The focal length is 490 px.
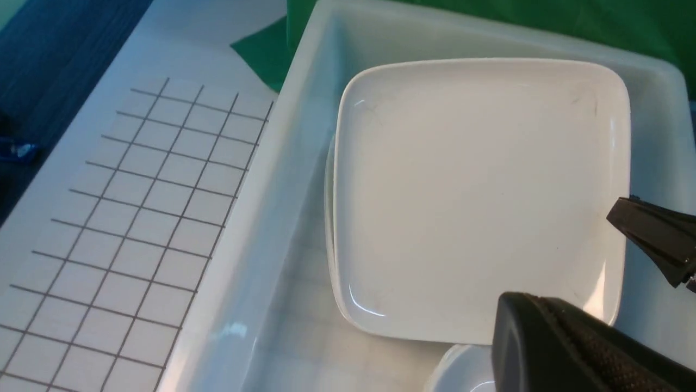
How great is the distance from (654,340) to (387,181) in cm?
27.0

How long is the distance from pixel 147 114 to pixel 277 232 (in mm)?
274

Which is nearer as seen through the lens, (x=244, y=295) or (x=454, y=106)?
(x=244, y=295)

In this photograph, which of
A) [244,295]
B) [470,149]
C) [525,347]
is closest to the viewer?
[525,347]

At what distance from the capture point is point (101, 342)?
48.6 cm

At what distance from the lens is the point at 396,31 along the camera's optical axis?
55.4cm

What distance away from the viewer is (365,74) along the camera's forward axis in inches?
19.35

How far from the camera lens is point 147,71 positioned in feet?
2.202

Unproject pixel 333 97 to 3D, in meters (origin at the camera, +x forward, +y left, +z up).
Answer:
(0.610, 0.021, 0.130)

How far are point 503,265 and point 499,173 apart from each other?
0.089m

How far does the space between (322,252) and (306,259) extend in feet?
0.062

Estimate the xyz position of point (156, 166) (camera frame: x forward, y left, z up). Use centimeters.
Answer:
(59.3, 23.3, 4.2)

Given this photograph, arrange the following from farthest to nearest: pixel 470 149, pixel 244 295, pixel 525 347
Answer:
pixel 470 149
pixel 244 295
pixel 525 347

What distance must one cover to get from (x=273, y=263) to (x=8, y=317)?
0.268m

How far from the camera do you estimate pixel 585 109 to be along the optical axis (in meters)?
0.479

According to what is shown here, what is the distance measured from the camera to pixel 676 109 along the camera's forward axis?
49.6 centimetres

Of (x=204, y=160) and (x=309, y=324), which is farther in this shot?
(x=204, y=160)

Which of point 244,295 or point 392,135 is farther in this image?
point 392,135

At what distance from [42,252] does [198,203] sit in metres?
0.167

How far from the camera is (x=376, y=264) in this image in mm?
469

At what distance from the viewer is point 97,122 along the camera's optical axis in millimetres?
623

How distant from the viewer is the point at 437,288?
1.505 ft

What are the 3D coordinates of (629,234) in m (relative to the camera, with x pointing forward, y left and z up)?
(0.410, -0.232, -0.027)
